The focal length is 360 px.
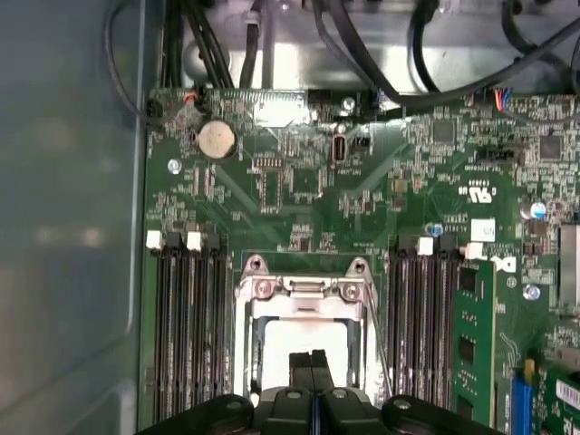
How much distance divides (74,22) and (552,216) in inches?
9.60

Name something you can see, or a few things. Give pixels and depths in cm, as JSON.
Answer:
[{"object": "cpu cover", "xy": [304, 288], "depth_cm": 18.8}]

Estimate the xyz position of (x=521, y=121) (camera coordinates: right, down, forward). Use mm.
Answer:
(127, -54, 193)

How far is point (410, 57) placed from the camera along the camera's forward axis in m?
0.209

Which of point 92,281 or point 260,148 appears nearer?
point 92,281

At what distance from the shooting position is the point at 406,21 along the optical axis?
0.688ft

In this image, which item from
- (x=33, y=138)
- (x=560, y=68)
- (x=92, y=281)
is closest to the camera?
(x=33, y=138)

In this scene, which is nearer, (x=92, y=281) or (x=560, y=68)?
(x=92, y=281)

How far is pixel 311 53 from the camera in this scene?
0.694 ft

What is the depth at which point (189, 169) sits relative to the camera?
0.198 metres

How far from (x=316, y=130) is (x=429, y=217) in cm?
7.7

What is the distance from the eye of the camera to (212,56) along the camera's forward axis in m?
0.209

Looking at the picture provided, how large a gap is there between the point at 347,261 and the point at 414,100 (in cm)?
9.1

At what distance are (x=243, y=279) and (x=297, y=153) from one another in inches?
2.91

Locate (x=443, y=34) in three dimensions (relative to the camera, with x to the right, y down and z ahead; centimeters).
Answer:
(9.1, -11.0, 20.9)

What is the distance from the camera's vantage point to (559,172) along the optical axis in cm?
19.3

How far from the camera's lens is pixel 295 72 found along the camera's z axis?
212mm

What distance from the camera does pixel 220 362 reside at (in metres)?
0.193
